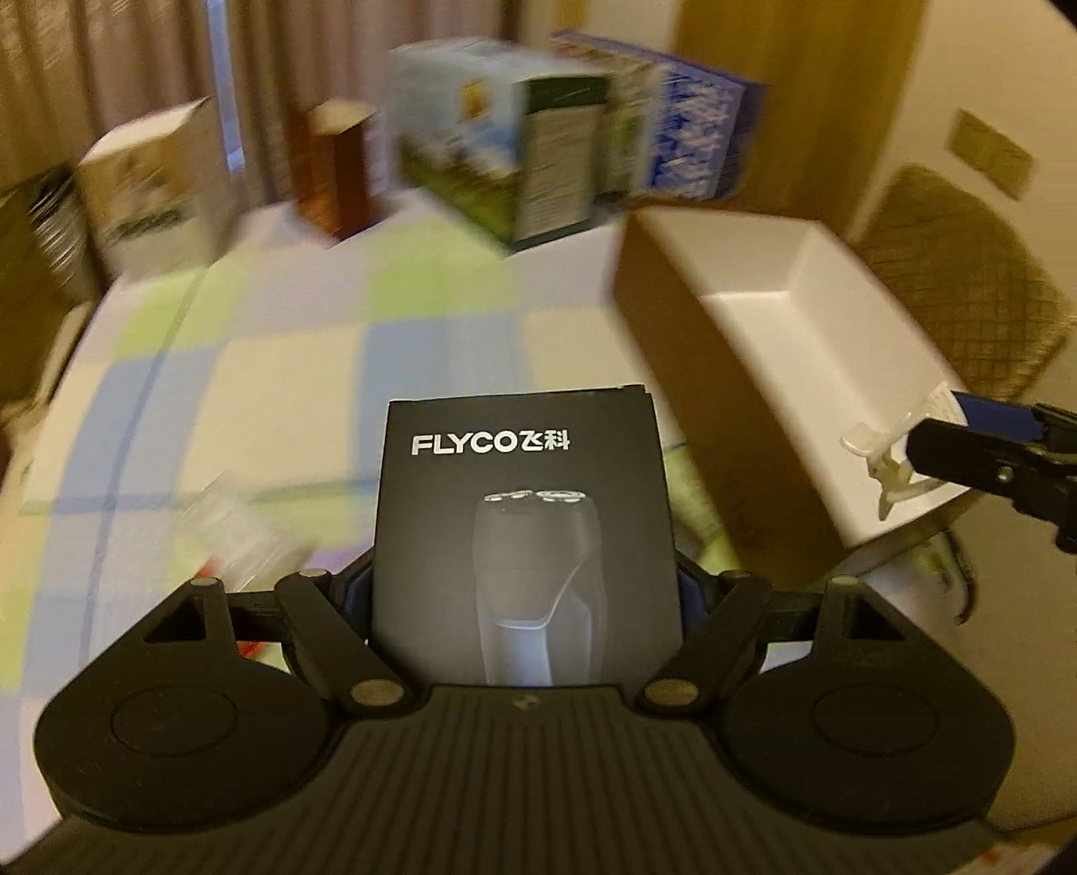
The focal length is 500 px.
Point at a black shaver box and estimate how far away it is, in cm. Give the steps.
Pixel: (525, 563)
Endpoints: (375, 557), (671, 537)
Size in the image = √((671 − 375)² + (557 − 537)²) = 297 px
Real size ≈ 7.2 cm
Distance from the camera = focal length × real size / size in the image = 500 × 7.2 / 297 = 12.1 cm
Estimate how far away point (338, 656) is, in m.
0.068
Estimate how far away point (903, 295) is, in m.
0.656
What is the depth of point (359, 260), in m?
0.503
